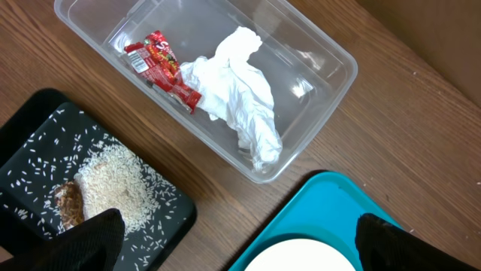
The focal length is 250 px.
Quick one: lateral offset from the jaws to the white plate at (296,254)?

About 81 millimetres right, I think.

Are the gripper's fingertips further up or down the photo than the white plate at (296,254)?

In the photo, the gripper's fingertips appear further up.

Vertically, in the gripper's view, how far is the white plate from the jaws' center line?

242 millimetres down.

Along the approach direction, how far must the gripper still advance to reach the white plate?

Around 175 millimetres forward.

